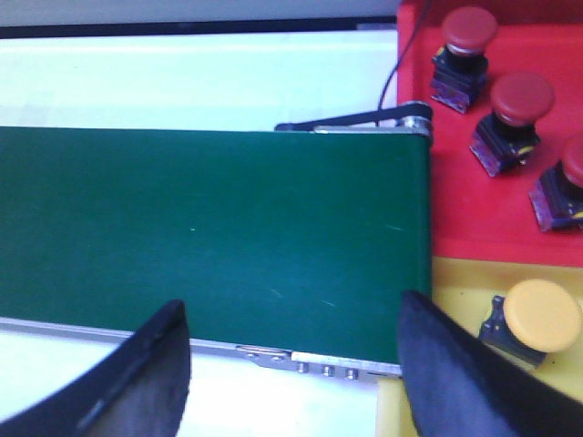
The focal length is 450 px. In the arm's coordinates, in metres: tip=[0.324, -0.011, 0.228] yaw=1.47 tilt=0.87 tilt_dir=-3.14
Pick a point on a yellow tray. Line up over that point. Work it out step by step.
Yellow tray: at (456, 279)
Where the gripper would land: (343, 409)
Error right in the picture: about 0.087 m
Error up in the picture: about 0.081 m
Picture right, in the arm's axes = (cos(yaw), sin(yaw)) = (cos(1.47), sin(1.47)) = (0.101, 0.995)
Picture up, in the arm's axes = (-sin(yaw), cos(yaw)) = (-0.995, 0.101)
Move = error right * picture right + error up * picture up = 0.087 * (0.101, 0.995) + 0.081 * (-0.995, 0.101) = (-0.072, 0.095) m
New position = tip + move = (0.324, -0.011) + (-0.072, 0.095) = (0.252, 0.084) m
Length of the move = sqrt((-0.072)^2 + 0.095^2) = 0.119 m
Lined up to begin with (within 0.02 m)? 0.119 >= 0.02, so no
